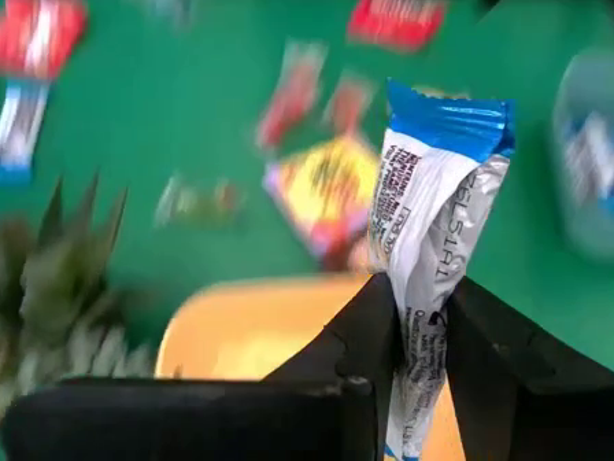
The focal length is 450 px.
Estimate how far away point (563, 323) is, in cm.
29.4
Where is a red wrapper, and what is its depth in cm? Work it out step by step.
Pixel: (32, 34)
Edges: (1, 13), (72, 50)
Apparent size = √((72 - 1)² + (50 - 13)²) = 80 px
True size ≈ 7.4 cm
Distance from the camera = focal length × true size / apparent size = 450 × 7.4 / 80 = 41.6 cm
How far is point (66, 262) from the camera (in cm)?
19.0
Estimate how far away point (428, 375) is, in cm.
9.2
